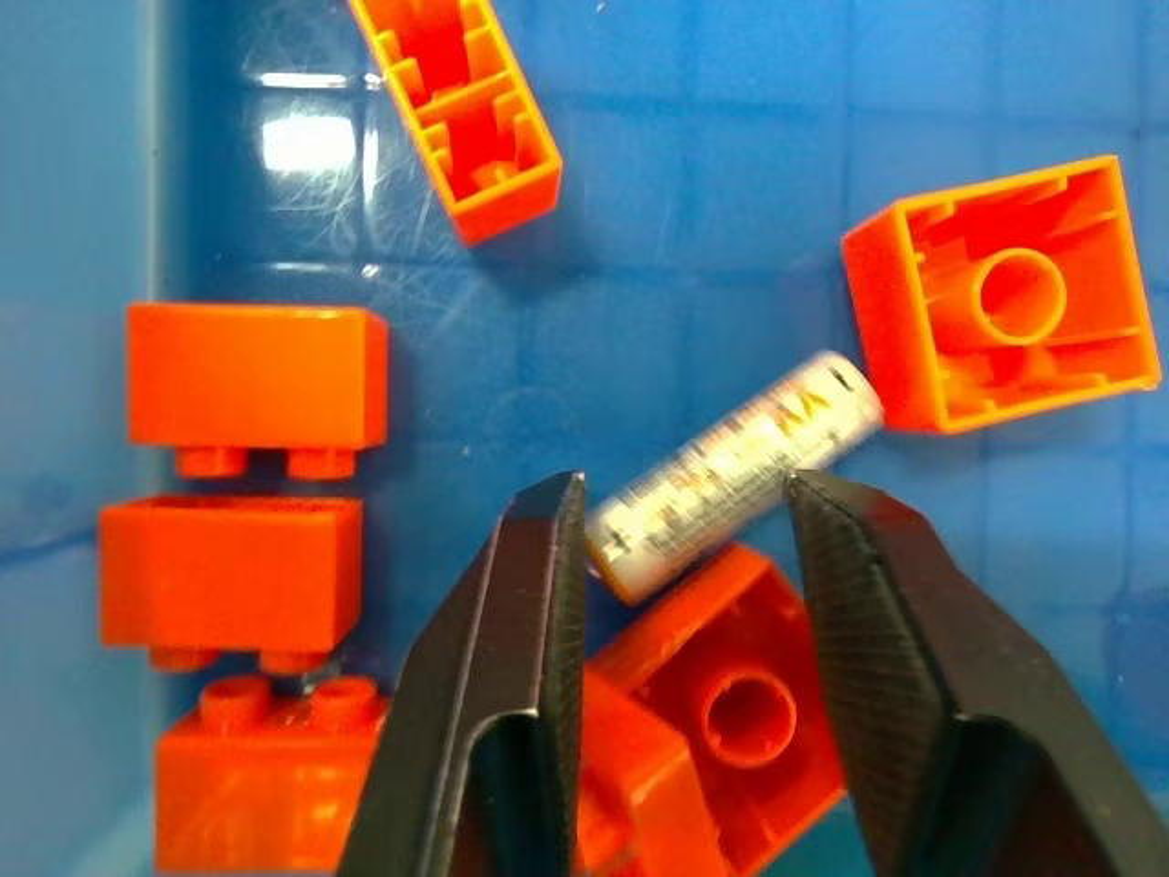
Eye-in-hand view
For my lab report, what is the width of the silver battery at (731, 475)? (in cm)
1.6 cm
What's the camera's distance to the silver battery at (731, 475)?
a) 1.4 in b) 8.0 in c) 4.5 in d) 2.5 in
c
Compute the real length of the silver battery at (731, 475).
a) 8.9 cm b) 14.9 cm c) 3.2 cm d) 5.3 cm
d
